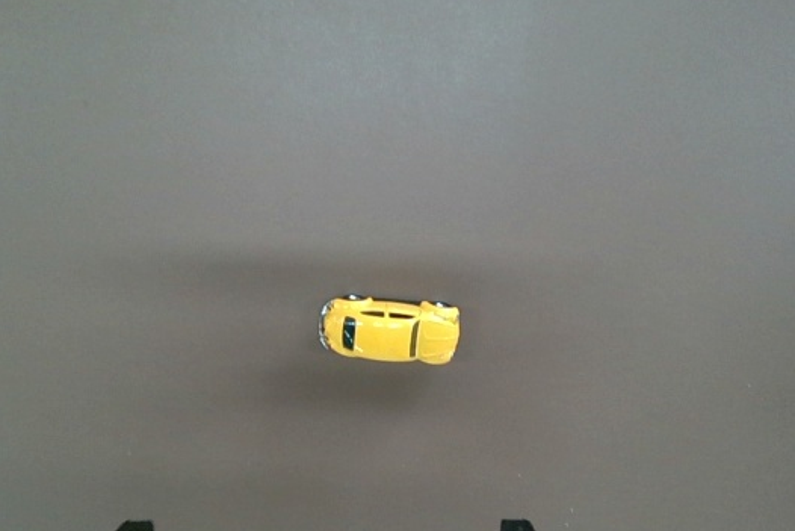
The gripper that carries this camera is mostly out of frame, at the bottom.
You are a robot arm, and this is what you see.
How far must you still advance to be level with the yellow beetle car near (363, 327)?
0.279 m
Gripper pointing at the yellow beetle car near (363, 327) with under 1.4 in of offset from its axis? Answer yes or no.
Yes
